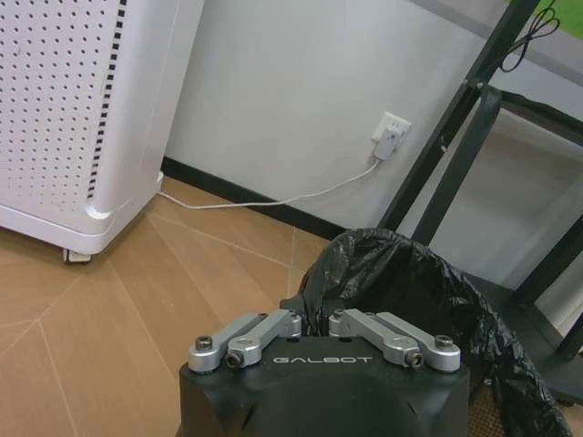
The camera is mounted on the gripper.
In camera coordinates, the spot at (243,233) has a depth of 1002 millimeters.
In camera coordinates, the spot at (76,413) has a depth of 463 millimeters.
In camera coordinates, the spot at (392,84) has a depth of 951 millimeters.
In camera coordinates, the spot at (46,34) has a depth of 463 millimeters.
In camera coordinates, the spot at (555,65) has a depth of 909 millimeters.
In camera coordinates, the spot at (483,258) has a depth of 1176 millimeters.
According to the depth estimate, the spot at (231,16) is 898 millimeters from the camera.
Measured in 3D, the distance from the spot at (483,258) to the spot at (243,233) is 787 millimeters.
